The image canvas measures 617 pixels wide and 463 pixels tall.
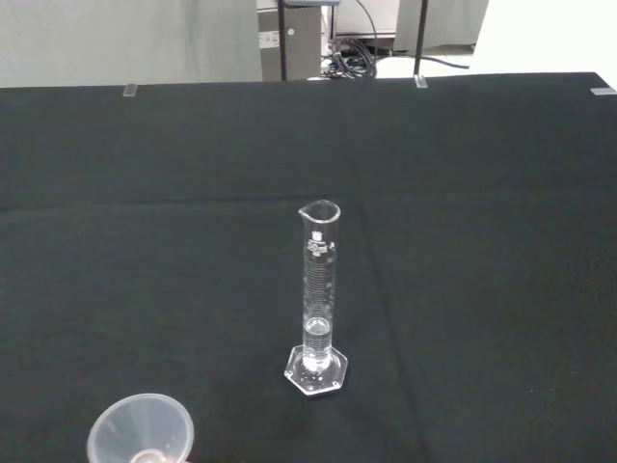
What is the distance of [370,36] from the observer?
109.43 inches

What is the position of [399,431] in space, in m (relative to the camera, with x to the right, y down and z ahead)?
(0.079, 0.178, 0.529)

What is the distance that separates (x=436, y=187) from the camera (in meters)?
0.809

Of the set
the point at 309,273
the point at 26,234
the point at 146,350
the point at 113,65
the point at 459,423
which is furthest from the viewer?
the point at 113,65

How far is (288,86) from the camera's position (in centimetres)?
102.8

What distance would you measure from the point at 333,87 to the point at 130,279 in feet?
1.747

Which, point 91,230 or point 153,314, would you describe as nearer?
point 153,314

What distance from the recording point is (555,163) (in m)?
0.861

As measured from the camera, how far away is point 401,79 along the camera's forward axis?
1055 millimetres

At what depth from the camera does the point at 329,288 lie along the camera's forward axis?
0.491 m

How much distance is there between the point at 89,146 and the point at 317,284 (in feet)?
1.763

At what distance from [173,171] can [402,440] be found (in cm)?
49.0

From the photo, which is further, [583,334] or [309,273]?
[583,334]

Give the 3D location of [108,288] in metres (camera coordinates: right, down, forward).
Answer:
(-0.224, 0.062, 0.654)

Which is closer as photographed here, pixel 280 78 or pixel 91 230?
pixel 91 230

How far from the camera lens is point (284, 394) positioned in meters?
0.555

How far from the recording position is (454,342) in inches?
23.84

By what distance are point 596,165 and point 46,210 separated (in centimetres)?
75.8

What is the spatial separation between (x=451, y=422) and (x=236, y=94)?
67.1cm

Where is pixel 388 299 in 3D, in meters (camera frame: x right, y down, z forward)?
(0.085, 0.074, 0.649)

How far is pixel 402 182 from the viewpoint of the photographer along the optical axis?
2.682ft

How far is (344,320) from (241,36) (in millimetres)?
1482

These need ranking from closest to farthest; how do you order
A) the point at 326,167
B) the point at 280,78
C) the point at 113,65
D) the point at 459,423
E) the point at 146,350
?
1. the point at 459,423
2. the point at 146,350
3. the point at 326,167
4. the point at 113,65
5. the point at 280,78
